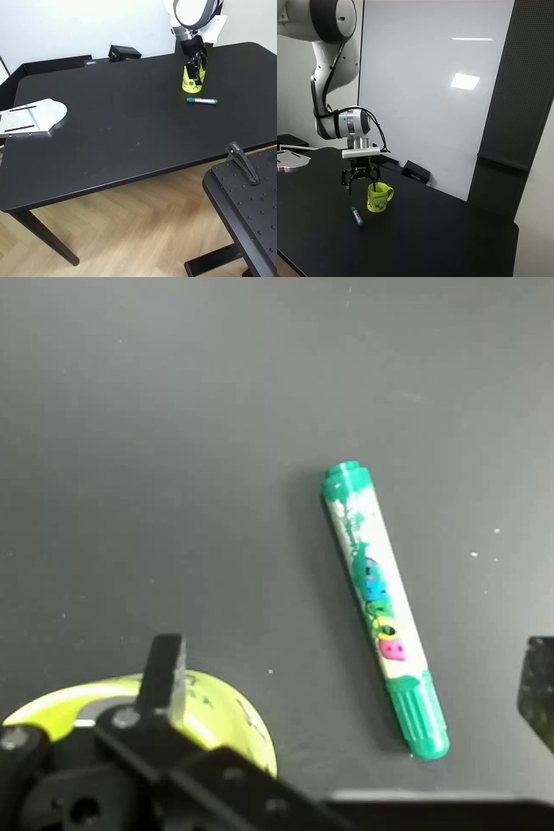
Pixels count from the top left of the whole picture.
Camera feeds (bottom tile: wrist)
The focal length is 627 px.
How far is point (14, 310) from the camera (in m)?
0.287
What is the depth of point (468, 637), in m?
0.252
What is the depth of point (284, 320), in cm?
27.1
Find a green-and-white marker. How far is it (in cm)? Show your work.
Pixel: (380, 591)
Endpoints: (339, 463), (430, 760)
Size in the image = √((430 − 339)² + (760 − 463)²) = 311 px
Real size ≈ 12.1 cm
Distance = focal length × real size / size in the image = 627 × 12.1 / 311 = 24.4 cm
